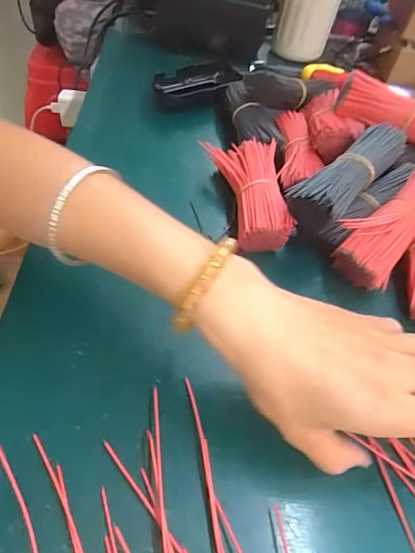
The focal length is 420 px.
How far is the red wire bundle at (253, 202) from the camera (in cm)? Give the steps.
Opposite edges: (238, 145), (276, 250)
Real span ~ 9.6 cm
Span in pixels = sqrt((276 - 238)**2 + (250 - 145)**2) = 112 px
Depth = focal length * real span / span in pixels = 420 * 9.6 / 112 = 36.0 cm
